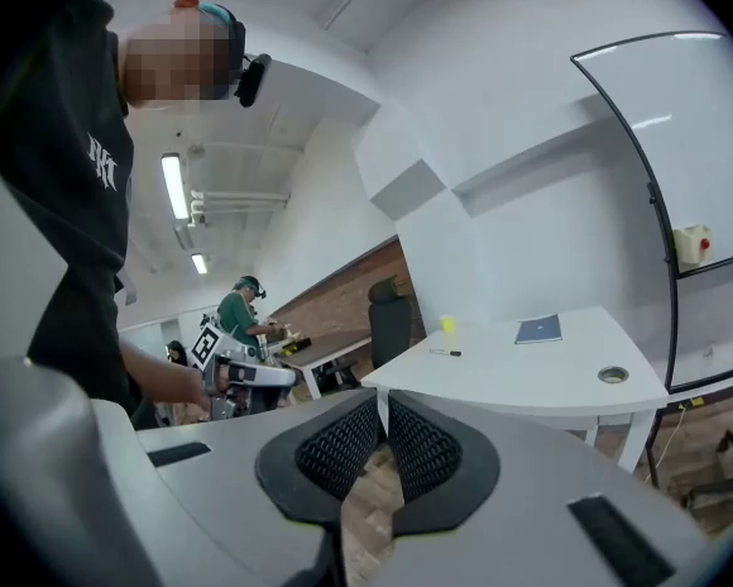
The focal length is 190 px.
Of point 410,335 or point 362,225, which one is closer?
point 410,335

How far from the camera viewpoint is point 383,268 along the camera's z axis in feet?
5.120

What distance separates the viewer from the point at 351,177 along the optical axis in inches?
56.86

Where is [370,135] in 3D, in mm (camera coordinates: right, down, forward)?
(10, -942, 954)

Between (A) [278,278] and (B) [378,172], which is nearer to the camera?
(B) [378,172]

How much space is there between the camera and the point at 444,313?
1.007m

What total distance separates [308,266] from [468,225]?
1.858 m

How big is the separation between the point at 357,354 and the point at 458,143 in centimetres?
199.5

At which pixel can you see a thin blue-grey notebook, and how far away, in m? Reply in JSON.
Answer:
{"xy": [539, 329], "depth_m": 0.509}

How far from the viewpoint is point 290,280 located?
2879mm

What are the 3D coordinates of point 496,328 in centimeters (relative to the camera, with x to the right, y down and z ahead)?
(55.1, 14.9, 70.0)

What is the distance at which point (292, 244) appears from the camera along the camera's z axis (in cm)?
255.8

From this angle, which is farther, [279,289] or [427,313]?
[279,289]

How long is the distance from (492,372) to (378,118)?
134.8 centimetres

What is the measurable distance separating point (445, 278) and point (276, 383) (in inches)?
36.75

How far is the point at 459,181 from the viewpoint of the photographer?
2.686 ft

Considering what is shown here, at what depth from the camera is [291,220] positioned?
246.9cm

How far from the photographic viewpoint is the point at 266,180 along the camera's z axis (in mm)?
2291
